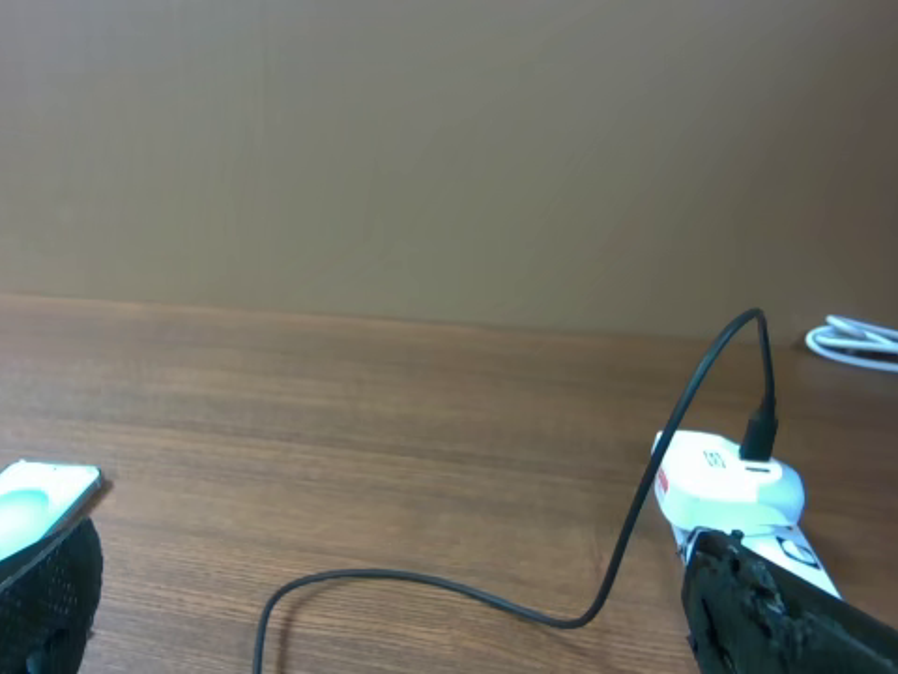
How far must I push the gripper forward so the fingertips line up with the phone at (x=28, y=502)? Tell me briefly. 0.221 m along the approach axis.
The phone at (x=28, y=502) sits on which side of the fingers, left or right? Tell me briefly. I'd say left.
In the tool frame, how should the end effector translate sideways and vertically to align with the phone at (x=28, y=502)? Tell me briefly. Move 0.226 m to the left and 0.176 m down.
